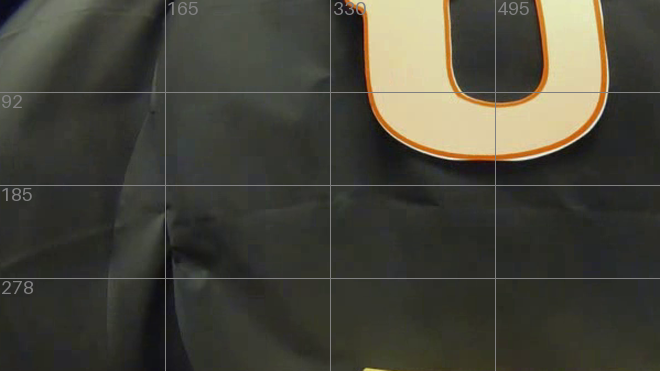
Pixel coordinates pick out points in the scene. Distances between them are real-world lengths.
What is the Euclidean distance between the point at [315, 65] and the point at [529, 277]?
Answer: That's roughly 46.2 cm.
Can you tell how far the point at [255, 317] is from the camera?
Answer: It's 52.9 cm away.
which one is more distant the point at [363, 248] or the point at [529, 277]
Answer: Probably the point at [363, 248].
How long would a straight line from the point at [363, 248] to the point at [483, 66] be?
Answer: My estimate is 32.8 cm.
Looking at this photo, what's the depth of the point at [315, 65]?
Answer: 51.4 cm or so.
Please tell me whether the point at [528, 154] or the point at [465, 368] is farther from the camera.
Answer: It's the point at [465, 368].
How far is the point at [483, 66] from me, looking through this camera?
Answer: Approximately 38.3 cm.
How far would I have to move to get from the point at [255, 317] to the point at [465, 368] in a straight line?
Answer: 35.3 cm
